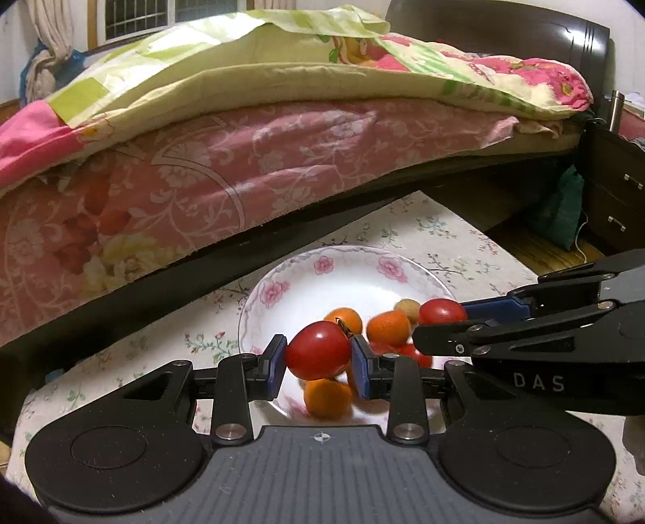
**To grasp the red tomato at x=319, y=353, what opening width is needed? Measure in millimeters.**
32 millimeters

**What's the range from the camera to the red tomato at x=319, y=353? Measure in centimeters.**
13.8 centimeters

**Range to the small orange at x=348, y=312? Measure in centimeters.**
23.3 centimeters

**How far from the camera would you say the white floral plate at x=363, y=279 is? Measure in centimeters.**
28.8 centimeters

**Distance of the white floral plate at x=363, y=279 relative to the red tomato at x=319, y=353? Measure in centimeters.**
15.9 centimeters

